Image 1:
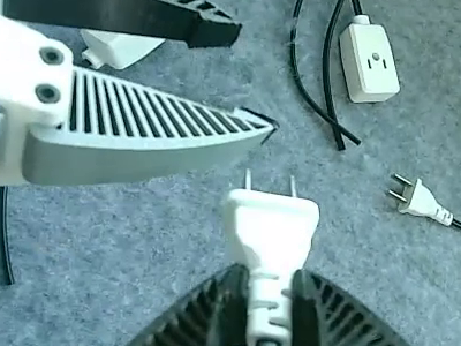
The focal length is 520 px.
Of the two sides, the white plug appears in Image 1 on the right.
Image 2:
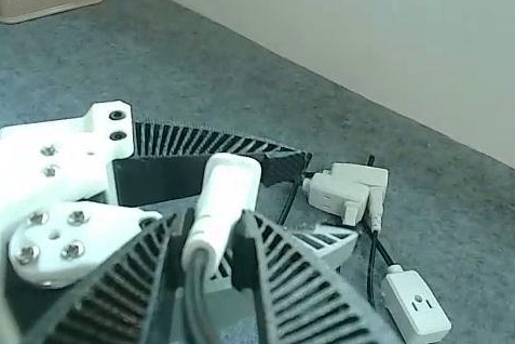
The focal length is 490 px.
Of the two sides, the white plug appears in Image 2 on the right.
